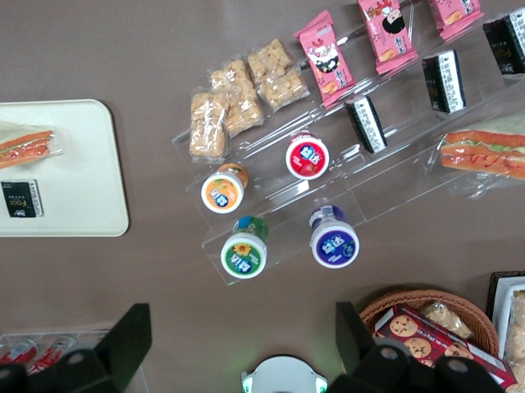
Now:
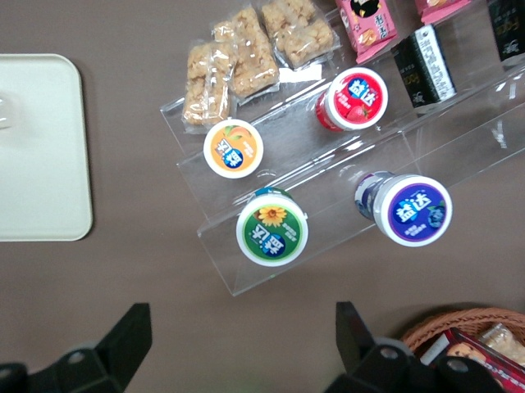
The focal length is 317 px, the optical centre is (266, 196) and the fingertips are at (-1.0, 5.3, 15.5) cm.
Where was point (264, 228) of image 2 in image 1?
[238, 256]
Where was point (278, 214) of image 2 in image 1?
[246, 248]
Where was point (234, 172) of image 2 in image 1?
[222, 209]
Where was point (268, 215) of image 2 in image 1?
[240, 249]
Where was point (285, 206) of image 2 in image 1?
[250, 243]
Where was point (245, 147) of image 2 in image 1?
[229, 193]
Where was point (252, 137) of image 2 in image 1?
[233, 186]
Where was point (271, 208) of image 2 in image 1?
[242, 245]
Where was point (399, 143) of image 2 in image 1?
[343, 184]
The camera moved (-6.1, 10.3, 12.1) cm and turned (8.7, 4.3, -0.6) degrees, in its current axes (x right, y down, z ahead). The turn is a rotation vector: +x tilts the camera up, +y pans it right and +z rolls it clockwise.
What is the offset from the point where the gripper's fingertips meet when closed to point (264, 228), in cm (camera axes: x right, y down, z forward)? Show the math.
Same point in image 1: (238, 256)
Lens distortion: small
Corrected for the turn = (238, 256) rotated by (-8.7, -4.3, 0.6) degrees = (211, 308)
Shift in y = 308 − 228 = 80 px
Pixels from centre = 308 − 196 = 112 px
Depth = (focal length × move down − pixels from centre × move ahead) / shift = (317 × 10.3 − 112 × 12.1) / 80 = (3265.1 − 1355.2) / 80 = 1909.9 / 80 = 23.9 cm
Right of the camera = (x − centre x) × depth / focal length = (264 − 266) × 23.9 / 317 = -0.2 cm
Down from the camera = (y − centre y) × depth / focal length = (228 − 196) × 23.9 / 317 = 2.4 cm
From the fingertips = (right, down, depth) − fingertips = (-0.2, 2.4, 23.9) − (-1.0, 5.3, 15.5) = (0.8, -2.9, 8.4) cm
Between the fingers? no
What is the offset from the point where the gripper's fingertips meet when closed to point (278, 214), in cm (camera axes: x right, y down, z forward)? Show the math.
Same point in image 1: (246, 248)
Lens distortion: small
Corrected for the turn = (246, 248) rotated by (-8.7, -4.3, 0.6) degrees = (220, 299)
Shift in y = 299 − 214 = 85 px
Pixels from centre = 299 − 196 = 103 px
Depth = (focal length × move down − pixels from centre × move ahead) / shift = (317 × 10.3 − 103 × 12.1) / 85 = (3265.1 − 1246.3) / 85 = 2018.8 / 85 = 23.8 cm
Right of the camera = (x − centre x) × depth / focal length = (278 − 266) × 23.8 / 317 = 0.9 cm
Down from the camera = (y − centre y) × depth / focal length = (214 − 196) × 23.8 / 317 = 1.4 cm
From the fingertips = (right, down, depth) − fingertips = (0.9, 1.4, 23.8) − (-1.0, 5.3, 15.5) = (1.9, -3.9, 8.3) cm
Between the fingers? no
